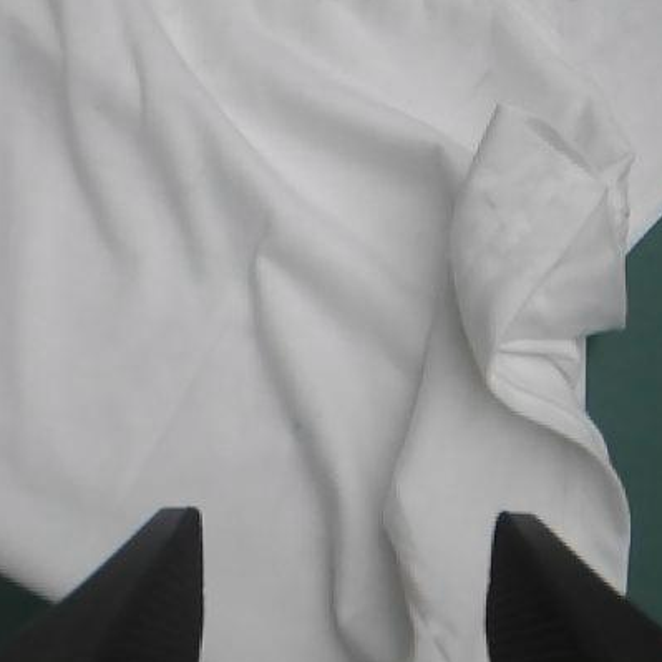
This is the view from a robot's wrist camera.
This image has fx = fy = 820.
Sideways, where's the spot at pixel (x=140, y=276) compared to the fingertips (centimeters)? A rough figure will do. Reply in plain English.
7 centimeters left to line up with the spot at pixel (x=140, y=276).

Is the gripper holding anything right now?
No, its two dark fingers are open with nothing gripped between them.

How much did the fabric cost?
Can't tell from the photo.

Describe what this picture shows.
A crumpled white cloth lies over a dark green surface, with two black gripper fingers at the bottom of the view.

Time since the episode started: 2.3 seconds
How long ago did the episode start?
2.3 seconds ago

